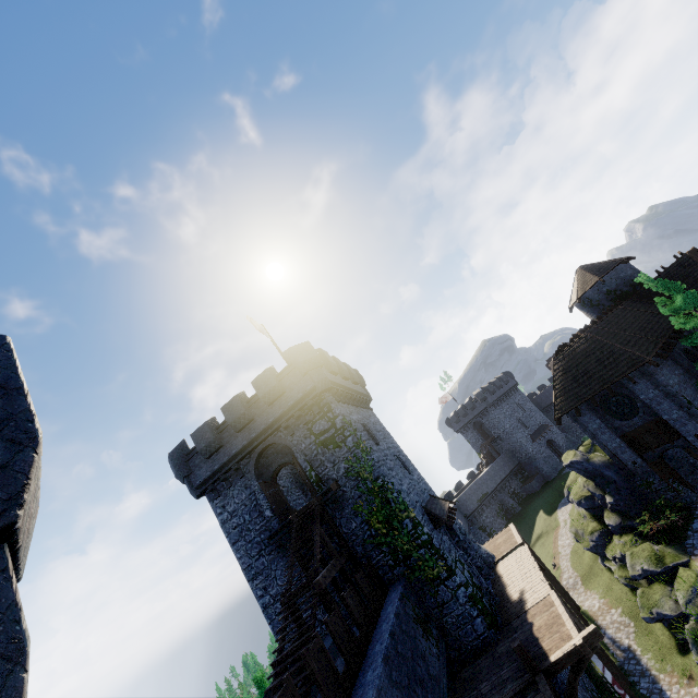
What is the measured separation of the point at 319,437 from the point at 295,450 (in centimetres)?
160

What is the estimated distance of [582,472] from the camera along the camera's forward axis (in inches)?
966

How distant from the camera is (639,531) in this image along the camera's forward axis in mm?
21078

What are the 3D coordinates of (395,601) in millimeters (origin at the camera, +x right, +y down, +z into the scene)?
(1900, 10349, 14305)

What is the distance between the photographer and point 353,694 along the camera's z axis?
9.39m

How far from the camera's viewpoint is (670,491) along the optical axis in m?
20.5

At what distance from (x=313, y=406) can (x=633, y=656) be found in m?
20.8

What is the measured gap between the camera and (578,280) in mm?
33000

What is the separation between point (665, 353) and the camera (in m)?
21.5

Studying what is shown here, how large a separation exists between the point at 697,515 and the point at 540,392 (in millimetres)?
55985

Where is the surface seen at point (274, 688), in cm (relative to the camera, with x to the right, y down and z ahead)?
(-223, 1015, 1043)

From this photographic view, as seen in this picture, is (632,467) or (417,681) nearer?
(417,681)

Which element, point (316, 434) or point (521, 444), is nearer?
point (316, 434)

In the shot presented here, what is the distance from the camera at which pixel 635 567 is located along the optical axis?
1889 cm

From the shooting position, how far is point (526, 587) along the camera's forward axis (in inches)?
691

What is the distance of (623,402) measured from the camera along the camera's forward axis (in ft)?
71.4

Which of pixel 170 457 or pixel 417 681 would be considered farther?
pixel 170 457

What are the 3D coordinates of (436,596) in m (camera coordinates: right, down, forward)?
(4.11, 11.56, 16.33)

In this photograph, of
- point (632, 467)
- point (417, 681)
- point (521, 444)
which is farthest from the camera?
point (521, 444)

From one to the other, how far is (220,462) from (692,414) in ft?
87.5

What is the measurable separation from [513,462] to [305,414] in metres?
50.6

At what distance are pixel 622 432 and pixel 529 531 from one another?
28.6 metres

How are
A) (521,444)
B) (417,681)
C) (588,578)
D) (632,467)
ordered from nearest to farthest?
1. (417,681)
2. (632,467)
3. (588,578)
4. (521,444)
